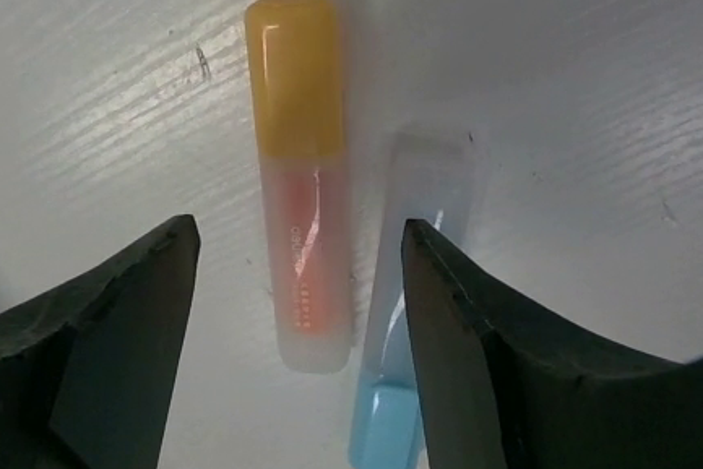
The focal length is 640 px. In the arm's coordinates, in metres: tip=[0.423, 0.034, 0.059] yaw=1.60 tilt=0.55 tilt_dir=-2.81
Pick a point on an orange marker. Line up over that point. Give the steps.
Orange marker: at (291, 30)
Going straight down, the gripper lands at: (320, 182)
Error right in the picture ≈ -0.007 m
Error up in the picture ≈ 0.042 m
Picture right, in the arm's axes = (cos(yaw), sin(yaw)) = (cos(1.60), sin(1.60)) = (-0.029, 1.000)
Picture up, in the arm's axes = (-sin(yaw), cos(yaw)) = (-1.000, -0.029)
Move = error right * picture right + error up * picture up = -0.007 * (-0.029, 1.000) + 0.042 * (-1.000, -0.029) = (-0.042, -0.008) m
Target = tip + move = (0.423, 0.034) + (-0.042, -0.008) = (0.381, 0.026) m
Distance to move = sqrt((-0.042)^2 + (-0.008)^2) = 0.043 m
Already lined up (within 0.02 m)? 0.043 >= 0.02, so no
